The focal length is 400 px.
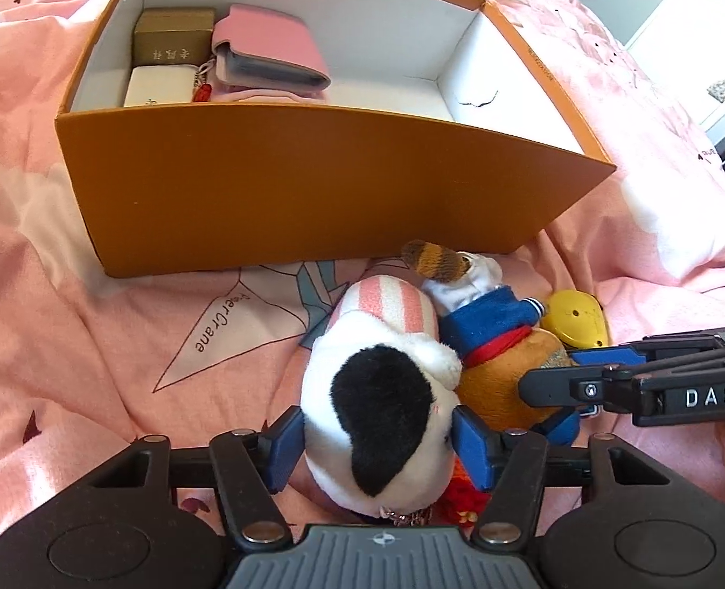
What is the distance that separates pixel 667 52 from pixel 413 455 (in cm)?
269.9

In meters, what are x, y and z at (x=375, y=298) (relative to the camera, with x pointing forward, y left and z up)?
(0.182, -0.006, -0.002)

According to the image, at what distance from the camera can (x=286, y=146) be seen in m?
0.147

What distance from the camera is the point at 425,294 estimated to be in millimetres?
201

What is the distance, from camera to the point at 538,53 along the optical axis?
0.355m

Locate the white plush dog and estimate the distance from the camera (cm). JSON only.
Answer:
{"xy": [381, 390], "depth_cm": 13.3}

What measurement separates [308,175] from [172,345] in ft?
0.341

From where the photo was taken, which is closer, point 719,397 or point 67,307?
point 719,397

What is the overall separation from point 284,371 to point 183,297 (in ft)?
0.218

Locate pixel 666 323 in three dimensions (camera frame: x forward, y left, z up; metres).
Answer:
(0.255, -0.244, -0.020)

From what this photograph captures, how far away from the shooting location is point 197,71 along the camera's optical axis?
23.8cm

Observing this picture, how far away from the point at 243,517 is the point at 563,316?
26.3 centimetres

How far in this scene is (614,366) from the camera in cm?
14.6

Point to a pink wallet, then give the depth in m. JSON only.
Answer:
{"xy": [267, 48], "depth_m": 0.220}

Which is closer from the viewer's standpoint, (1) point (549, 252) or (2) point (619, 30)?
(1) point (549, 252)

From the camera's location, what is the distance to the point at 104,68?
148mm

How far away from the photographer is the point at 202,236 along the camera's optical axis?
0.184 m

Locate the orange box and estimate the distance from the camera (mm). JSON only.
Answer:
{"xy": [327, 186], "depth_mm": 176}

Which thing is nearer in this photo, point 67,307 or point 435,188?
point 67,307

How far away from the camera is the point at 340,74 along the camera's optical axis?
1.082 ft
